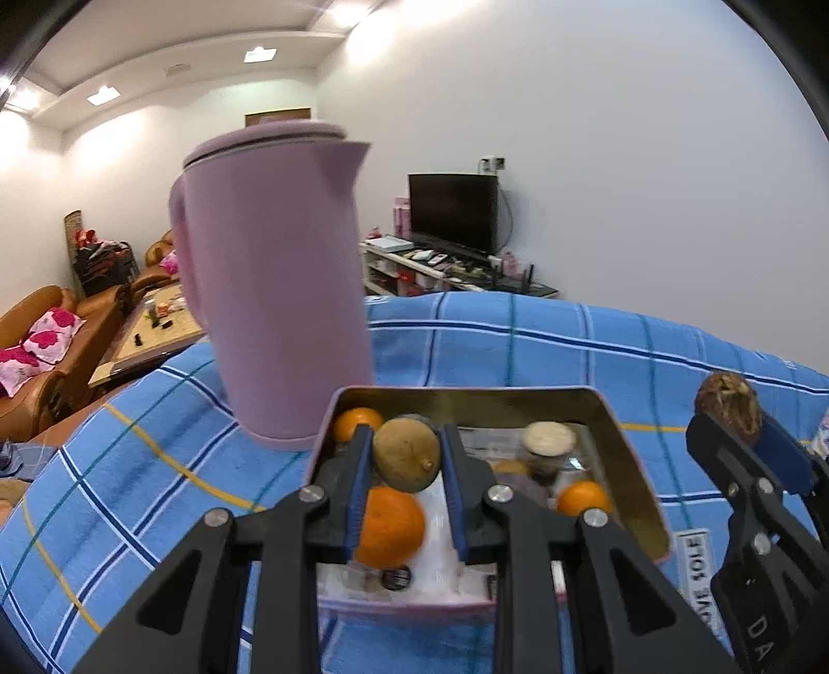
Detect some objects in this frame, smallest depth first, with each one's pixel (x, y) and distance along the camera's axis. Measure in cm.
1. rectangular storage box: [436, 589]; 14.1 cm
2. orange fruit: [393, 530]; 14.5 cm
3. orange fruit: [580, 496]; 15.2 cm
4. pink electric kettle: [263, 219]; 15.6 cm
5. small jar: [548, 447]; 18.4 cm
6. orange fruit: [344, 427]; 21.0 cm
7. wooden coffee table: [139, 348]; 107.9 cm
8. black television: [456, 213]; 174.3 cm
9. brown leather sofa: [154, 276]; 225.6 cm
10. white tv stand: [385, 274]; 227.8 cm
11. pink floral pillow: [169, 263]; 241.1 cm

